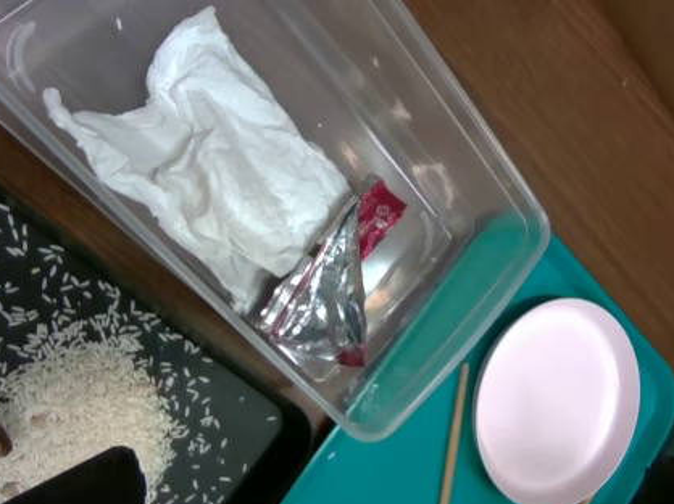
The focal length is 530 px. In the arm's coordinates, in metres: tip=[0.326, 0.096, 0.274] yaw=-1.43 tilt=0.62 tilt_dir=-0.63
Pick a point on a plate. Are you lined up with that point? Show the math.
Plate: pixel (560, 377)
Where the gripper would land if lowered straight down: (205, 330)
Error right in the picture ~ 0.304 m
Error up in the picture ~ -0.055 m
Picture right, in the arm's axes = (cos(yaw), sin(yaw)) = (cos(-1.43), sin(-1.43)) = (0.140, -0.990)
Picture up, in the arm's axes = (-sin(yaw), cos(yaw)) = (0.990, 0.140)
Move = error right * picture right + error up * picture up = 0.304 * (0.140, -0.990) + (-0.055) * (0.990, 0.140) = (-0.012, -0.309) m
New position = tip + move = (0.326, 0.096) + (-0.012, -0.309) = (0.314, -0.213) m
Length of the move = sqrt((-0.012)**2 + (-0.309)**2) = 0.309 m
Lined up (within 0.02 m)? 0.309 >= 0.02, so no
